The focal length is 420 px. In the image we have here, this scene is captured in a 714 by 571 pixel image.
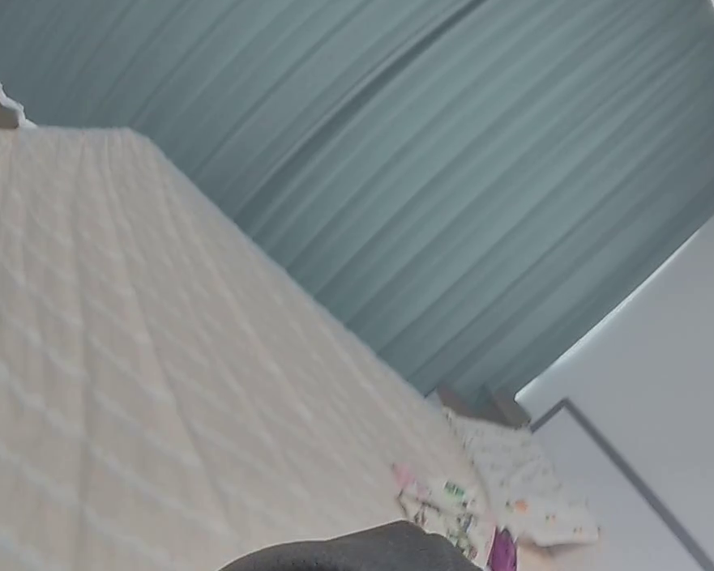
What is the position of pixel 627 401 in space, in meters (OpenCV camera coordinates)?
(1.121, 0.457, 1.474)

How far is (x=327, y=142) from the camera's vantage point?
1.768 metres

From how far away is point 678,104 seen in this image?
5.605ft

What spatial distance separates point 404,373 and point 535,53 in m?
1.626

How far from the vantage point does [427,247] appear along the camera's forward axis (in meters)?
1.896

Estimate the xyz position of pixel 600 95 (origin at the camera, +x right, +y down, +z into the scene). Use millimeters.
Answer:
(1090, -937, 1714)

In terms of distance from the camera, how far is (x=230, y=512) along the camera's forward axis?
49.1 centimetres

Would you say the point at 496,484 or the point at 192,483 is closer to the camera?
the point at 192,483

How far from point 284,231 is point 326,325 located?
0.590 meters

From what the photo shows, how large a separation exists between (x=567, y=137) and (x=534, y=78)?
12.16 inches

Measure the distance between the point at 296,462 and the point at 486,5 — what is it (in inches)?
74.63

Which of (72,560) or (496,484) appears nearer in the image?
(72,560)

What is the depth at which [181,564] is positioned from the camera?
0.377 metres

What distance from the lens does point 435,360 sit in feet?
6.728

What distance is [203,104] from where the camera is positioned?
171.6 cm

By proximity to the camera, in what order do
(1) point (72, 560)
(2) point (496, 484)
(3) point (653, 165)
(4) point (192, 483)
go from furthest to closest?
1. (3) point (653, 165)
2. (2) point (496, 484)
3. (4) point (192, 483)
4. (1) point (72, 560)

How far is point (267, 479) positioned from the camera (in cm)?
59.6

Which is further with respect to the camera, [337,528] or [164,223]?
[164,223]

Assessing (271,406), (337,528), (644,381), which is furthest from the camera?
(644,381)

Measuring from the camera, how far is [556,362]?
6.684 feet

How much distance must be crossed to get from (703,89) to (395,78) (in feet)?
5.296

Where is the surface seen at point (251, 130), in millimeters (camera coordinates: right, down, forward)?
(-445, -648, 1749)

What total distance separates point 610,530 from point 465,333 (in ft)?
3.727
